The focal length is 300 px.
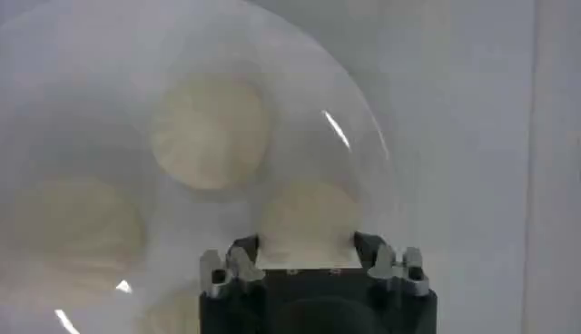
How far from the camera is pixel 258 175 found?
225 mm

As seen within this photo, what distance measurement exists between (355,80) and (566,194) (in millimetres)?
249

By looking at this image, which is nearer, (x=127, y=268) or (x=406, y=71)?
(x=127, y=268)

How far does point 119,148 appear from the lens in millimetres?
198

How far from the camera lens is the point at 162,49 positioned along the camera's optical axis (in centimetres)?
19.9

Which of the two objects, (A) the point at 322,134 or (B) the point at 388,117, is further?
(B) the point at 388,117

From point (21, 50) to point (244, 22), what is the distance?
13.4cm

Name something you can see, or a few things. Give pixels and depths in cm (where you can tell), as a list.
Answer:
- plate [109, 54]: 18.9 cm
- back baozi [307, 218]

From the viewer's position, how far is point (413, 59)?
272 millimetres

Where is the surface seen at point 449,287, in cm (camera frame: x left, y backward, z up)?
(-14.9, -27.8, -11.0)

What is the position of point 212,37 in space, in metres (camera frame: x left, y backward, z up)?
(0.056, -0.205, 0.093)

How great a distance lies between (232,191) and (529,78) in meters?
0.33

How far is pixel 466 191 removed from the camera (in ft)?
0.94

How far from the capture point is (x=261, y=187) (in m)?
0.23

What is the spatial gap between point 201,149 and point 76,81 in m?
0.09

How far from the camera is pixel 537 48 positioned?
315mm

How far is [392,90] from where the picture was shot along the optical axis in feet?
0.87

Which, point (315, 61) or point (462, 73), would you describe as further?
point (462, 73)
